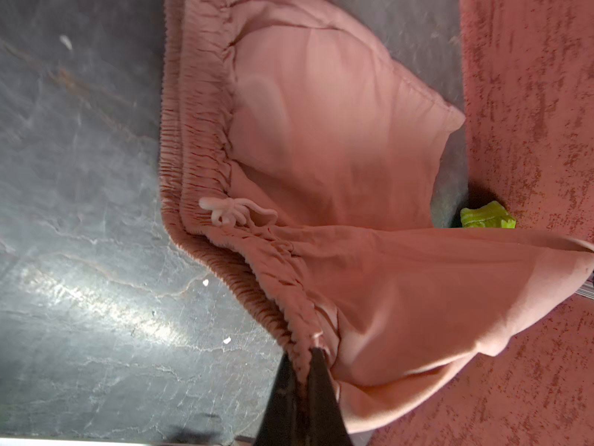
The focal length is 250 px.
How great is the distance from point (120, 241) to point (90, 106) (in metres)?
0.09

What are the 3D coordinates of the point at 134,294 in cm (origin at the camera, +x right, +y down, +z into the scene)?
(-13.4, 5.5, 21.1)

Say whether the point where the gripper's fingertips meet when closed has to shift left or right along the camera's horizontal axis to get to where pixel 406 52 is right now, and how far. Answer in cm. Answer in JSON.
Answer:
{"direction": "right", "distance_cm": 15.7}

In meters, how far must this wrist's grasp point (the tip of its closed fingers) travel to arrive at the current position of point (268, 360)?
0.28

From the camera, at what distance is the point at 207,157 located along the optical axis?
0.646 ft

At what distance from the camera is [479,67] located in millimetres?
490

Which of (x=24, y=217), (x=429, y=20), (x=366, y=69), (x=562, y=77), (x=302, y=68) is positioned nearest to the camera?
(x=24, y=217)

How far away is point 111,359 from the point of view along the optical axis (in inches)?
8.37

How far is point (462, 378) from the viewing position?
76.1cm

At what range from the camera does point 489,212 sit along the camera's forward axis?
64.5cm

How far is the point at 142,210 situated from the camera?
0.647ft

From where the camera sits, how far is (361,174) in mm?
338

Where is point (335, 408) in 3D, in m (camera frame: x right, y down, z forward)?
(0.010, 0.046, 0.067)

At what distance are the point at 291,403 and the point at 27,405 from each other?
237 millimetres

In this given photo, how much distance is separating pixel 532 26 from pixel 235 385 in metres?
0.68

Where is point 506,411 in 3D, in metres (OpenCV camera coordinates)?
(0.573, 0.480, 0.677)

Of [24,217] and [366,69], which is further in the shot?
[366,69]

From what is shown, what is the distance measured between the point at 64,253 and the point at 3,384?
0.09 metres

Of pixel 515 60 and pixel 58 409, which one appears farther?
pixel 515 60

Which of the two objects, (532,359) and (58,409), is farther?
(532,359)

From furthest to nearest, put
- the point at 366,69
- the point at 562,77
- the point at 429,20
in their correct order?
the point at 562,77 > the point at 429,20 > the point at 366,69

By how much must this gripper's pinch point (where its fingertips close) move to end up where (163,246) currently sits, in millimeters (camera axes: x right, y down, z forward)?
(-113, -32, 120)

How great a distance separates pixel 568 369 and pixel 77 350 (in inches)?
41.42

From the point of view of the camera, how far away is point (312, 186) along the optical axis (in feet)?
0.91

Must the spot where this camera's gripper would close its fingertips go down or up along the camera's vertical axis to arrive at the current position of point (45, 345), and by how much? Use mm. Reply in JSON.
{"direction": "down", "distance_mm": 31}

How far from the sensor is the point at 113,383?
8.62 inches

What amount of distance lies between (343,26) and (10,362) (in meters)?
0.38
